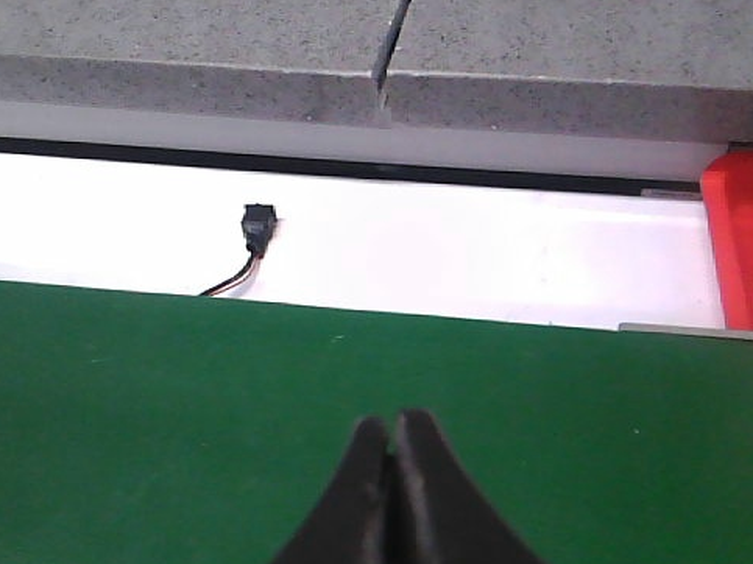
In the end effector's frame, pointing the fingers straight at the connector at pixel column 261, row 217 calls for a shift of 89 millimetres to the left and 78 millimetres down.
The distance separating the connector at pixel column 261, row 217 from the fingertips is 408 millimetres.
